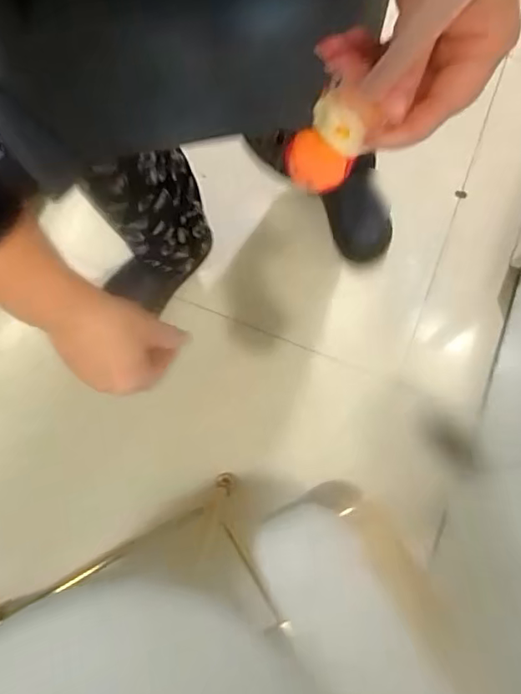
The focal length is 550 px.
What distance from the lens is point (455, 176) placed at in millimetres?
1068

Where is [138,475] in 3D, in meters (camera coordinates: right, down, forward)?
(-0.263, 0.275, 1.190)

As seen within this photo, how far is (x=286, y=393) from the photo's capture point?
1.004 m

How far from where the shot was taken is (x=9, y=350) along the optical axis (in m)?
1.006

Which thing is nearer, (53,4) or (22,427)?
(53,4)

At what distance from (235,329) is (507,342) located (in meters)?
0.467

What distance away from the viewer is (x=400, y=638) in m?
0.977

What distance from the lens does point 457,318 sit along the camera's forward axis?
1168mm

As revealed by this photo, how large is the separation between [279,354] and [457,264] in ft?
1.533

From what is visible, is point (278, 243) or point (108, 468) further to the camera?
point (108, 468)

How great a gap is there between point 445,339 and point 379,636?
0.592 metres

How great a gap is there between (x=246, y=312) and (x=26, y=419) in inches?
17.80

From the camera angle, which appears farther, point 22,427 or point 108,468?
point 108,468

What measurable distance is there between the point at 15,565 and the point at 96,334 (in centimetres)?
86.5

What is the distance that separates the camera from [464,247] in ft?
3.903

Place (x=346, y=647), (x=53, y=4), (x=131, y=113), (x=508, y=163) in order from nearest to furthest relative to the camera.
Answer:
(x=53, y=4) < (x=131, y=113) < (x=346, y=647) < (x=508, y=163)

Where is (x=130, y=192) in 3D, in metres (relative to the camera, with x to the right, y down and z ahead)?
(-0.151, -0.180, 0.643)

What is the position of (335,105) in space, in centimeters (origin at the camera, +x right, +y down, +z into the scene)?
(3.6, -11.6, 26.6)

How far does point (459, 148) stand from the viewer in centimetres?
106.2

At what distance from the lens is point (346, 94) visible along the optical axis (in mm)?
263

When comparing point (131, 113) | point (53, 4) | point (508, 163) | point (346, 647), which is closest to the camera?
point (53, 4)

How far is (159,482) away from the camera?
1.208 meters

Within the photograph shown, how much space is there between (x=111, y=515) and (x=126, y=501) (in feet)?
0.134
